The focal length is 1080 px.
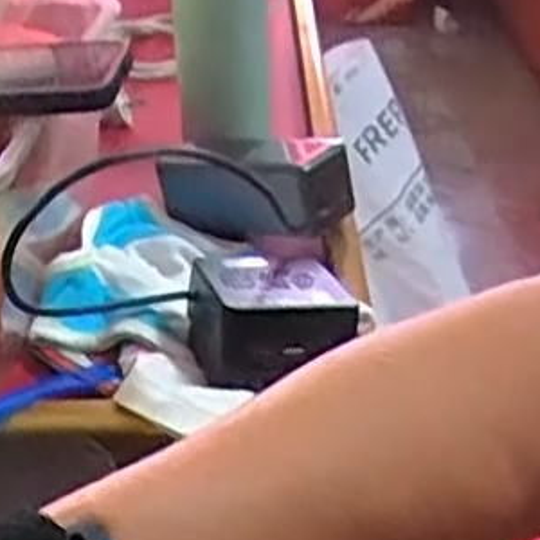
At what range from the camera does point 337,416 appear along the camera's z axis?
307mm

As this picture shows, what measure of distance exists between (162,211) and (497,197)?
1.913m

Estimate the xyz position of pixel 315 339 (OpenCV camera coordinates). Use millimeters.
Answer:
(24, 36, 555)

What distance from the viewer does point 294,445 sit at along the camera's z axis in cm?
30.0

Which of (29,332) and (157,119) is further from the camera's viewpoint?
(157,119)

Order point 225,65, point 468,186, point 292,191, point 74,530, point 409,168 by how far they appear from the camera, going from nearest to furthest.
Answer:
point 74,530 < point 292,191 < point 225,65 < point 409,168 < point 468,186

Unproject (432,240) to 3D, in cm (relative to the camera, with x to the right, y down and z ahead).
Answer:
(18.4, -3.3, 121.9)

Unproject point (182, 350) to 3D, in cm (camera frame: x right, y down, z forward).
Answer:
(-4.8, 4.4, 59.0)

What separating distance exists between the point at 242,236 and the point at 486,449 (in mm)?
448

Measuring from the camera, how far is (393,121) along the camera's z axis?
48.37 inches

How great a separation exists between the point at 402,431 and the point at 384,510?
2.3 cm

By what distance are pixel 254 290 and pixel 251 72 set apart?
0.295 metres

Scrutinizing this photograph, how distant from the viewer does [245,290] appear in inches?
22.40

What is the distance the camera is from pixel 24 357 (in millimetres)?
617

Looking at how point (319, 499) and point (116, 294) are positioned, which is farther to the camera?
point (116, 294)

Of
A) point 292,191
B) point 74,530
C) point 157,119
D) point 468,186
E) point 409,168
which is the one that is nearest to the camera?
point 74,530

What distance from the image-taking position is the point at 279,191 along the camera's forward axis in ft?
2.293

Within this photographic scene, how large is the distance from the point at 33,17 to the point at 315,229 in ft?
0.863

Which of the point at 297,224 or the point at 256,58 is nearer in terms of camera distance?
the point at 297,224

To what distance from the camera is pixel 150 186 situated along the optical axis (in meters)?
0.764

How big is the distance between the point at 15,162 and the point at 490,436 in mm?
281

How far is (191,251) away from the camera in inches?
27.54

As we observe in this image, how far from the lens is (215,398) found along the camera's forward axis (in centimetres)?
53.5
